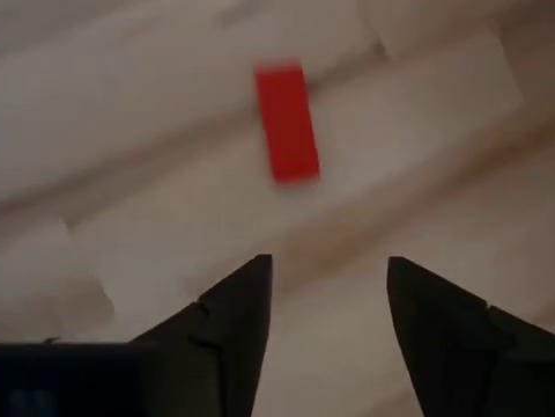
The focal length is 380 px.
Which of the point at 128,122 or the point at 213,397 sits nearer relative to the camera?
the point at 213,397

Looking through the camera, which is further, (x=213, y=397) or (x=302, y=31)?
(x=302, y=31)

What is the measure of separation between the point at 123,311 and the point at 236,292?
10.0 cm

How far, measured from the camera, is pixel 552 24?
0.159m

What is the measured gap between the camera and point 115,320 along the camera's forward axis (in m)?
0.160

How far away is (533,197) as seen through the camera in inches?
6.48

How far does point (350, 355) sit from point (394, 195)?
0.244ft

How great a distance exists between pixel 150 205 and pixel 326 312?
0.288 feet

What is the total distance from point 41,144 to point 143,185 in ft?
0.140

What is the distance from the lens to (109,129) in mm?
155

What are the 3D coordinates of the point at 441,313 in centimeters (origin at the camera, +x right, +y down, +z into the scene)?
(3.3, 2.1, 7.2)

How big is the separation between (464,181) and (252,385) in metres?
0.131

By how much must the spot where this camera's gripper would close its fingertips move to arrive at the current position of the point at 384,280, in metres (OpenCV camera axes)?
(0.031, 0.012, 0.056)

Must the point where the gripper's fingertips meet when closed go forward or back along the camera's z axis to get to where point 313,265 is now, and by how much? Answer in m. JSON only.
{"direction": "forward", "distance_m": 0.054}

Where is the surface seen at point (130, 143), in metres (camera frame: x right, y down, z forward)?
(-0.059, -0.026, 0.155)

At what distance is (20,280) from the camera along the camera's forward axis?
6.17 inches

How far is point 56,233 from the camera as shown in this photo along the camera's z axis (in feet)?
0.513

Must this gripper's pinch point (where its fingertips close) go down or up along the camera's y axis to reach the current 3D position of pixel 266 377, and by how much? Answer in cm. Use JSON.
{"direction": "down", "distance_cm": 5.4}

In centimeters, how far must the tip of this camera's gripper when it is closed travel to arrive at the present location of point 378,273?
6.3

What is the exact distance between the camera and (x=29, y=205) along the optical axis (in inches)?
6.10

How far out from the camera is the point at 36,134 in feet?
0.505

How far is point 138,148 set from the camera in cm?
15.6

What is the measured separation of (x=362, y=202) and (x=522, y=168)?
0.076 metres

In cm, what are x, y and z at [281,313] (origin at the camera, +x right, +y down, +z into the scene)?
(0.2, 4.6, 16.3)
